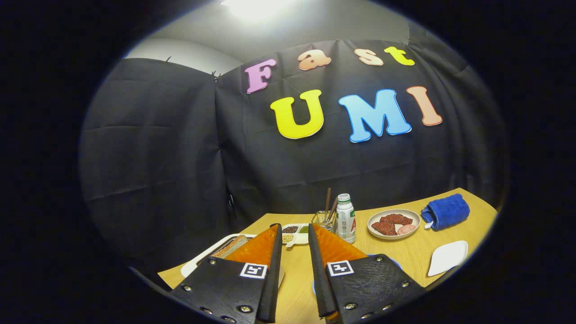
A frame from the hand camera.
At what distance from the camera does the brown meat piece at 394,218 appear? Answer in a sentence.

The brown meat piece at 394,218 lies at roughly 44.0 cm from the camera.

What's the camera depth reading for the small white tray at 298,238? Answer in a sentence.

The depth of the small white tray at 298,238 is 49.0 cm.

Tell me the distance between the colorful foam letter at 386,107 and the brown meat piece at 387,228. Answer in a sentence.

The actual distance between the colorful foam letter at 386,107 and the brown meat piece at 387,228 is close to 68.2 cm.

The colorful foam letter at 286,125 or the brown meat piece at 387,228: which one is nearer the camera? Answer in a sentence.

In the depth comparison of the colorful foam letter at 286,125 and the brown meat piece at 387,228, the closer one is the brown meat piece.

